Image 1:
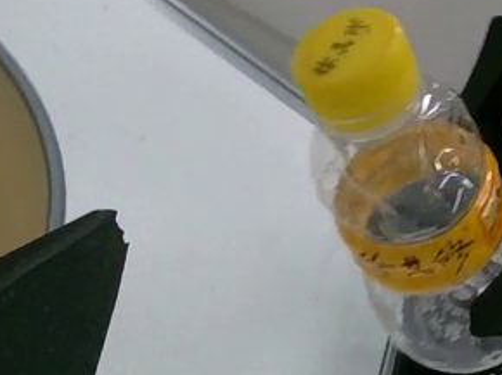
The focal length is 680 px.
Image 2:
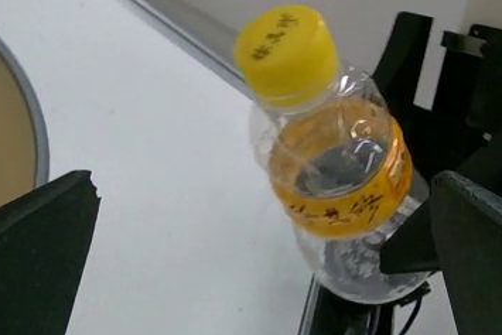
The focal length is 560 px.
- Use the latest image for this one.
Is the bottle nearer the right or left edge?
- Right.
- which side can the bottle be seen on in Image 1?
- Right.
